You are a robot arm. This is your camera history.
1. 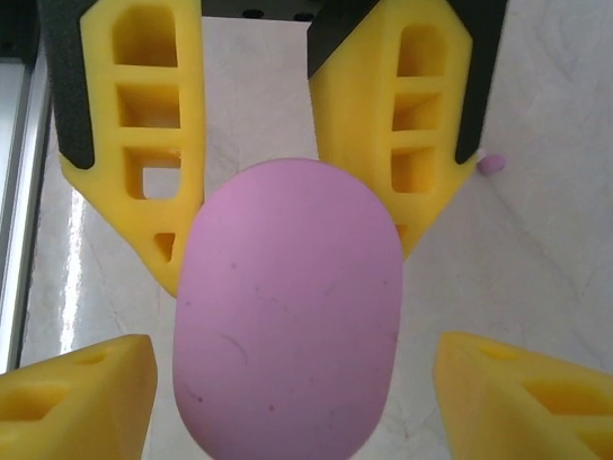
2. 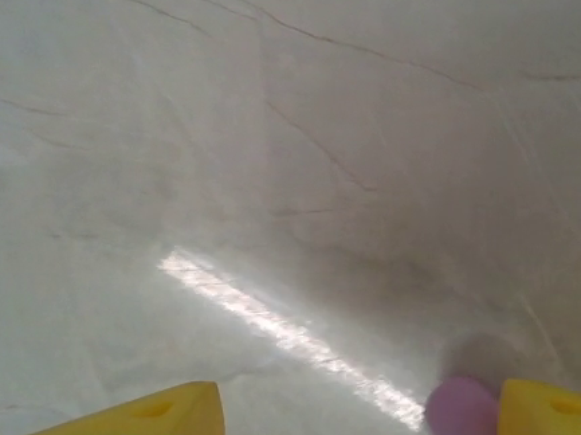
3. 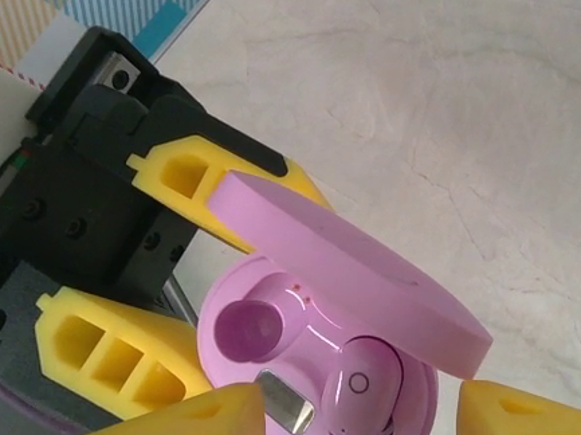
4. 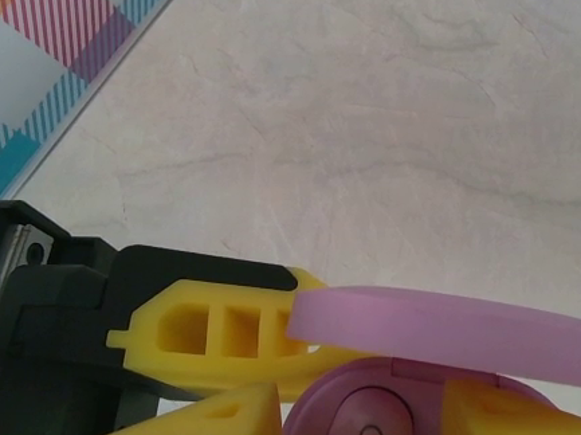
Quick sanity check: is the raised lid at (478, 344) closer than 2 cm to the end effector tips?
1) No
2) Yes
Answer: 1
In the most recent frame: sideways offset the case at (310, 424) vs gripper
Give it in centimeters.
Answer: 0.9 cm left
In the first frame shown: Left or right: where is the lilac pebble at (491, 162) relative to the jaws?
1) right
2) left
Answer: 1
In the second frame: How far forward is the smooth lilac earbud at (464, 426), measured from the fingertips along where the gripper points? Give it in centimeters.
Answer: 0.7 cm
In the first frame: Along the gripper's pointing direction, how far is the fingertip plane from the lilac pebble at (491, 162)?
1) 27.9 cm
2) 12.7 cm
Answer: 1
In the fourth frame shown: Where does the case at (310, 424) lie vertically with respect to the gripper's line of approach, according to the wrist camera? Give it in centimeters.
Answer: 0.7 cm down
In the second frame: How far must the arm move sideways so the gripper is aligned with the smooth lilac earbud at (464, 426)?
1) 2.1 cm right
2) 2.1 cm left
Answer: 1
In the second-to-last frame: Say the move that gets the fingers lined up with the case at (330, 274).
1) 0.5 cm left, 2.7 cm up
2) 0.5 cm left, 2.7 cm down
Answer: 1
